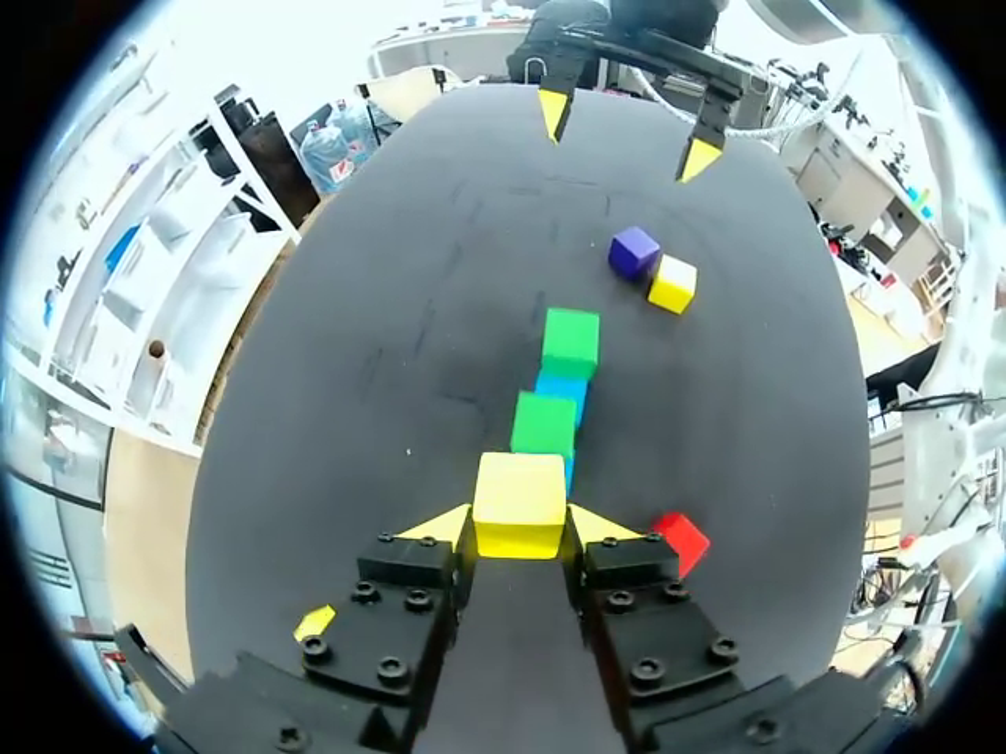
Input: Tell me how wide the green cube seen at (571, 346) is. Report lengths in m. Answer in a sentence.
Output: I'd estimate 0.029m.
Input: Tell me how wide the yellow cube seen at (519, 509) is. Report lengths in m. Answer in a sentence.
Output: I'd estimate 0.029m.
